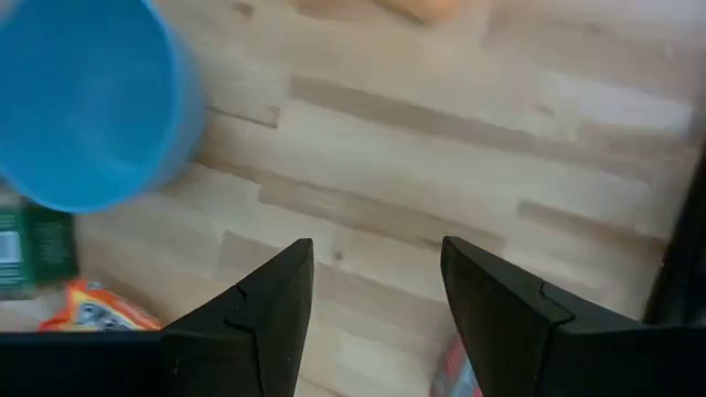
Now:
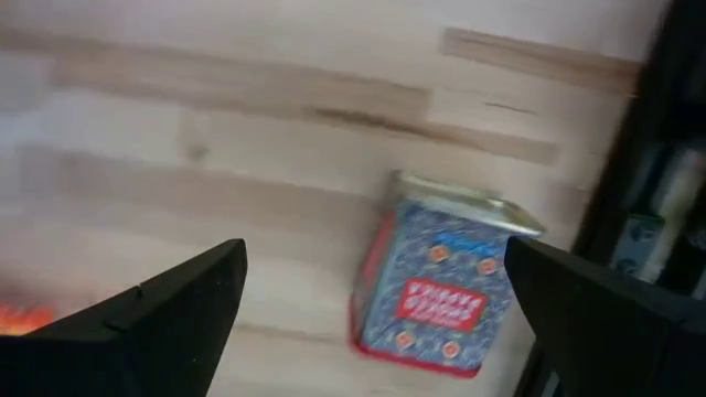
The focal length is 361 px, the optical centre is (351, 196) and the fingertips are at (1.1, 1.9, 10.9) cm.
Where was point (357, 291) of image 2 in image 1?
[438, 383]
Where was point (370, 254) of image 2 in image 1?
[450, 354]
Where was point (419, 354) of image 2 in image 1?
out of view
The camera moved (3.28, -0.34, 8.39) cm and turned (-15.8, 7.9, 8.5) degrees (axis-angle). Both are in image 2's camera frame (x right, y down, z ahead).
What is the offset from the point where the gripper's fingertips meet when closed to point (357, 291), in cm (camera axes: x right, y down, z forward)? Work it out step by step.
Same point in image 1: (438, 383)
Lens distortion: small
Corrected for the turn = (438, 383) rotated by (15.8, -7.9, -8.5) degrees = (398, 258)
Disparity in x = 398 - 357 = 41 px
Pixels from centre = 398 - 351 = 47 px
Depth = (focal length * move right - pixels from centre * move ahead) / disparity = (361 * 3.28 - 47 * 8.39) / 41 = (1184.08 - 394.33) / 41 = 789.75 / 41 = 19.3 cm
Right of the camera = (x - centre x) * depth / focal length = (357 - 351) * 19.3 / 361 = 0.3 cm
Down from the camera = (y - centre y) * depth / focal length = (291 - 196) * 19.3 / 361 = 5.1 cm
Offset = (right, down, depth) - fingertips = (0.3, 5.1, 19.3) - (1.1, 1.9, 10.9) = (-0.8, 3.2, 8.4) cm
If I closed now, would that point be between the fingertips? no
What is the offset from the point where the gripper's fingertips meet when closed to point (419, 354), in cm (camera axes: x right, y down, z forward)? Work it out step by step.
Same point in image 1: out of view, so can't triangulate
Depth by eye: about 16.5 cm
Right of the camera = (x - centre x) * depth / focal length = (419 - 351) * 16.5 / 361 = 3.1 cm
Down from the camera = (y - centre y) * depth / focal length = (354 - 196) * 16.5 / 361 = 7.2 cm
Offset = (right, down, depth) - fingertips = (3.1, 7.2, 16.5) - (1.1, 1.9, 10.9) = (2.0, 5.3, 5.6) cm
If I closed now, would that point be between the fingertips? no
